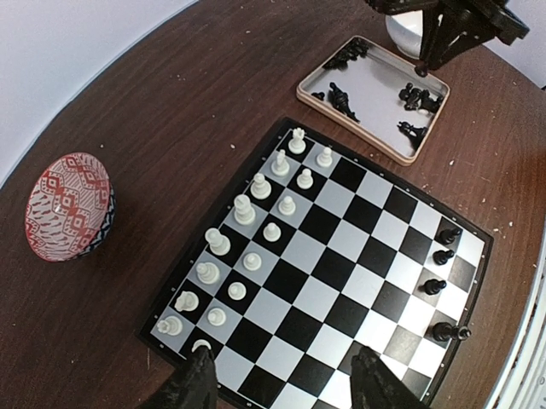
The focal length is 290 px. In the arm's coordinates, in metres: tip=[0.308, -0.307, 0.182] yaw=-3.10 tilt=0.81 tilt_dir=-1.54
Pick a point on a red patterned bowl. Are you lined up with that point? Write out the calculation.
Red patterned bowl: pixel (68, 204)
Where the gripper would land if it went straight down: (281, 338)
Gap right in the picture ≈ -0.250 m
Gap up in the picture ≈ 0.125 m
Picture right, in the arm's axes = (cos(yaw), sin(yaw)) = (cos(-3.10), sin(-3.10)) = (-0.999, -0.042)
Picture up, in the arm's axes = (-sin(yaw), cos(yaw)) = (0.042, -0.999)
Move = gap right × picture right + gap up × picture up = -0.250 × (-0.999, -0.042) + 0.125 × (0.042, -0.999) = (0.255, -0.114) m
Goal = tip + move = (0.308, -0.307) + (0.255, -0.114) = (0.563, -0.421) m
Distance to move = √(0.255² + (-0.114)²) = 0.279 m
Lined up (within 0.02 m)? 0.279 ≥ 0.02, so no
